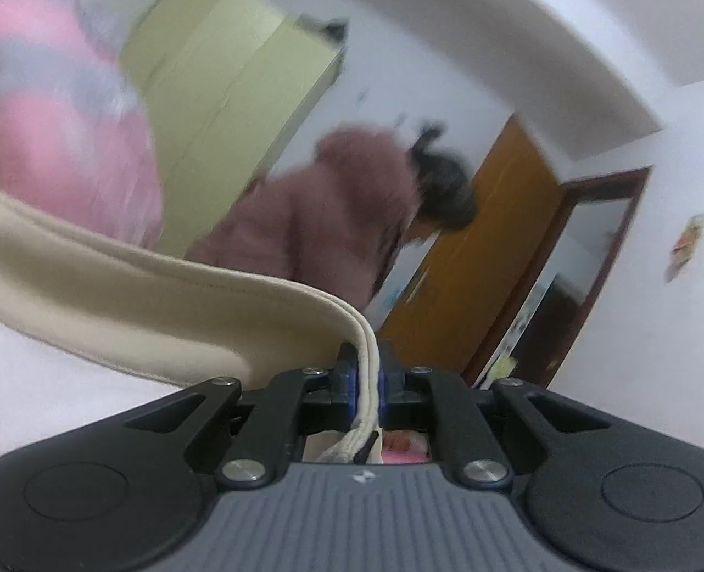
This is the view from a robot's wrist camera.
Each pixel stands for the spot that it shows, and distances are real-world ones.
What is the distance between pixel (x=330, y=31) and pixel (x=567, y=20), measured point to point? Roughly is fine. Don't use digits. one hundred forty-two centimetres
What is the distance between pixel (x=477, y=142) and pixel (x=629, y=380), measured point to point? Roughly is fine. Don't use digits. one hundred seventy-five centimetres
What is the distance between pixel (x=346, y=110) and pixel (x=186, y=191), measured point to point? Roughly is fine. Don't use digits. one hundred nine centimetres
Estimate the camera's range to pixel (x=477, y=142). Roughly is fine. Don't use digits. two hundred forty-two centimetres
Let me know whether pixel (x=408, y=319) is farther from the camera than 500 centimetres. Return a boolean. false
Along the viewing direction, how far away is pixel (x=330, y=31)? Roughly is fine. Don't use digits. two hundred eighteen centimetres
